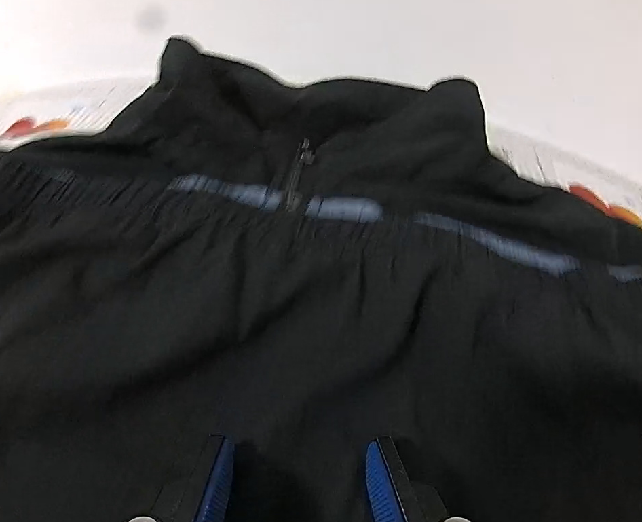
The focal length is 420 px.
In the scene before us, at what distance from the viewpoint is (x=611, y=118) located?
302 millimetres

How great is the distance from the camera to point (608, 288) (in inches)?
7.44

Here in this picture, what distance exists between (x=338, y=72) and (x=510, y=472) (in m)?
0.322

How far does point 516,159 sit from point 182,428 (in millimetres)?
299

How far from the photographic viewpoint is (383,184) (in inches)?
8.65

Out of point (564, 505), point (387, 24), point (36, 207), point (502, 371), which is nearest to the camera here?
point (564, 505)

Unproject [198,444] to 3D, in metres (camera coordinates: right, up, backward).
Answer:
(-0.039, -0.057, -0.120)

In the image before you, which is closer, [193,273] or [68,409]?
[68,409]

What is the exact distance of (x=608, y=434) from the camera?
0.131m

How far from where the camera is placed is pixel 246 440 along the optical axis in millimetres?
120

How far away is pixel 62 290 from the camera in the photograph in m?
0.154

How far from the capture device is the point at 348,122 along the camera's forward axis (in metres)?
0.250

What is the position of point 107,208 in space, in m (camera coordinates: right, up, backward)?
(-0.106, 0.031, -0.192)

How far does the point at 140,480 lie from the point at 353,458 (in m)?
0.068

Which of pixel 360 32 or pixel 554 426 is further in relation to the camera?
pixel 360 32

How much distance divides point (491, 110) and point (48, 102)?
1.354ft

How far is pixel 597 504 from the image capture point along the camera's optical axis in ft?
0.365

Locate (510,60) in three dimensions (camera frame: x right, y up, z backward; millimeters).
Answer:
(158, 176, -299)

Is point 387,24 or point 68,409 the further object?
point 387,24

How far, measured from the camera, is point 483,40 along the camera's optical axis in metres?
0.294

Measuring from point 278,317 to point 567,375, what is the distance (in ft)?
0.388

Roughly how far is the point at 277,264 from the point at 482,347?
3.50 inches

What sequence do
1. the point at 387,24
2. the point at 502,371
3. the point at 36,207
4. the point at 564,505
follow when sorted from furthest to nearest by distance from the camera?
the point at 387,24 > the point at 36,207 > the point at 502,371 > the point at 564,505
